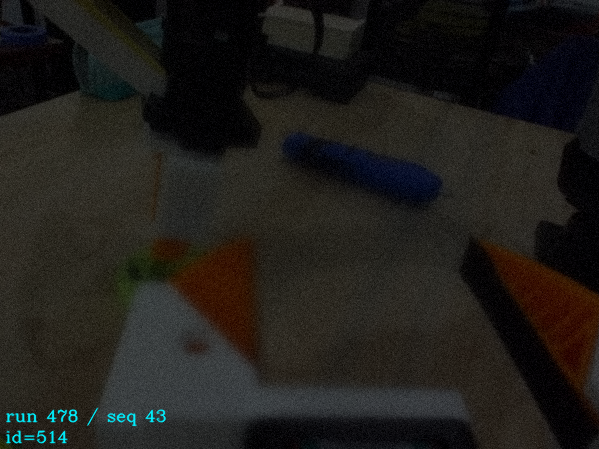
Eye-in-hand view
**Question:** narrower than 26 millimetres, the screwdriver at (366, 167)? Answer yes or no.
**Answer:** No

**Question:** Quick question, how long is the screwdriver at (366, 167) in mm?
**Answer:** 209

